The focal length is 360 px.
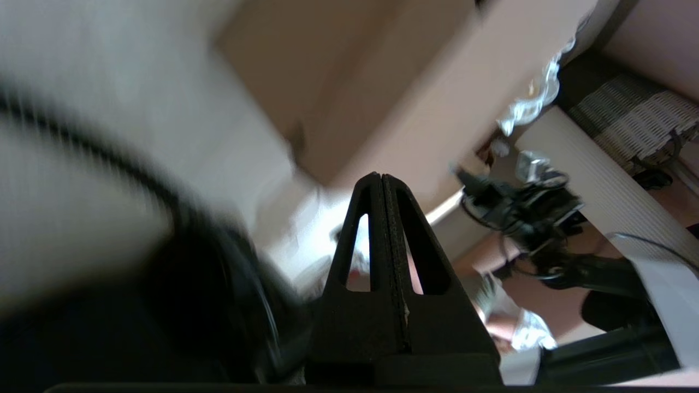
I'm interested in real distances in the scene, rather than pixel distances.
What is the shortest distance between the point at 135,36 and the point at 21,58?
2.68 inches

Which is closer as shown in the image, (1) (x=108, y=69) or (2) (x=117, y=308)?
(1) (x=108, y=69)

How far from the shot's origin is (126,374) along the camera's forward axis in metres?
0.321

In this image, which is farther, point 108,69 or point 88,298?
point 88,298

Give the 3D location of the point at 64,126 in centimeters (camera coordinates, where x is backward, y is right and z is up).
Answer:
(-28.0, -22.3, 6.1)

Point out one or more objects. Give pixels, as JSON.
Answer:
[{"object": "shoebox", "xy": [383, 93]}]

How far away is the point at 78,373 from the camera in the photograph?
1.049 ft

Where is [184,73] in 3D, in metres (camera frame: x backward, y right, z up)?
(-0.311, -0.143, 0.114)

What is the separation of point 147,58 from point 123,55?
0.71 inches

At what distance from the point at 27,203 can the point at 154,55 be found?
0.180 m

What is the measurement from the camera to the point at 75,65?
25.0 centimetres

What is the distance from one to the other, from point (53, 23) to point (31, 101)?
0.063m

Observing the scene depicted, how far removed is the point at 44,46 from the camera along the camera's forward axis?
22.9 centimetres

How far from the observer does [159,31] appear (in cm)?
26.7

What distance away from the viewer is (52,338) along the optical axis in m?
0.343

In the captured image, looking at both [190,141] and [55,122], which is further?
[190,141]

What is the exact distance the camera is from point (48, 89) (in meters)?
0.251

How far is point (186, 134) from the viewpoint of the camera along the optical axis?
1.216 ft
